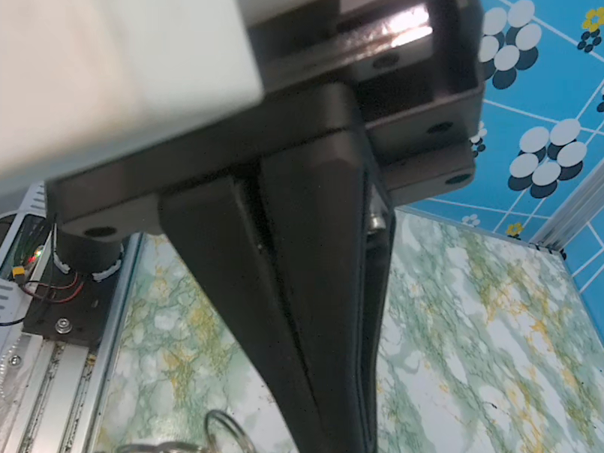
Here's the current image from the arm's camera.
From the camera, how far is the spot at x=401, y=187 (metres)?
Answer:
0.149 metres.
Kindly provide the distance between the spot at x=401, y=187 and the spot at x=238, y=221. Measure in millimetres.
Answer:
60 millimetres.
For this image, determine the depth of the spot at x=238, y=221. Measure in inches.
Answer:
4.2 inches.
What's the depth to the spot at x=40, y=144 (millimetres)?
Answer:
35 millimetres.
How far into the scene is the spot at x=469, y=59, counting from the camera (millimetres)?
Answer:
114 millimetres.
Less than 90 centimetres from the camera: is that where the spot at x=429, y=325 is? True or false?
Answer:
True.
